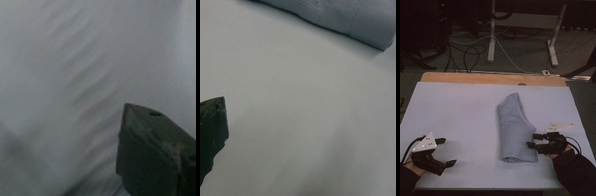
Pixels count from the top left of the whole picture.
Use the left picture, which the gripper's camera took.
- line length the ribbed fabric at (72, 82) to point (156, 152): 9.7 cm
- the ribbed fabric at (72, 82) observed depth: 17.6 cm
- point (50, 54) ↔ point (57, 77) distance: 1.5 cm
